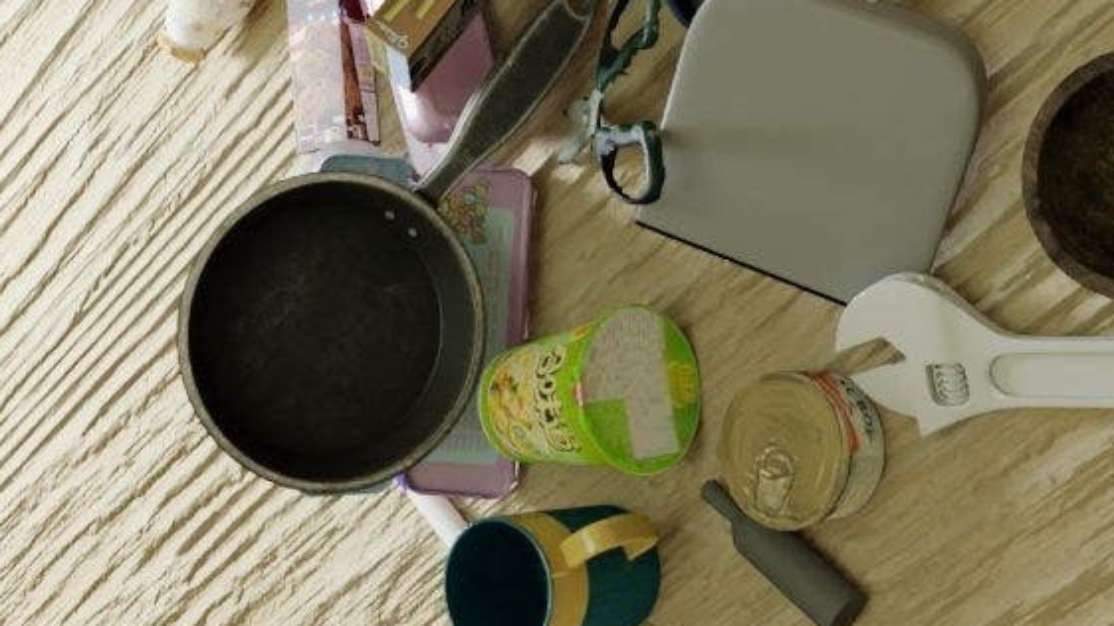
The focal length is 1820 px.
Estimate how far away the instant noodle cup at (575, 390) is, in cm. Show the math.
Edges: (476, 399), (702, 399)
True span ~ 13.4 cm
Span in pixels = 702 - 476 = 226 px
Depth = focal length * true span / span in pixels = 1820 * 13.4 / 226 = 107.9 cm
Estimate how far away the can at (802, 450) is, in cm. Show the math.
Edges: (718, 450), (884, 450)
True span ~ 9.2 cm
Span in pixels = 884 - 718 = 166 px
Depth = focal length * true span / span in pixels = 1820 * 9.2 / 166 = 100.9 cm
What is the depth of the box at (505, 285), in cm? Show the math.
Edges: (419, 169), (403, 487)
True span ~ 20.0 cm
Span in pixels = sqrt((419 - 403)**2 + (487 - 169)**2) = 318 px
Depth = focal length * true span / span in pixels = 1820 * 20.0 / 318 = 114.5 cm
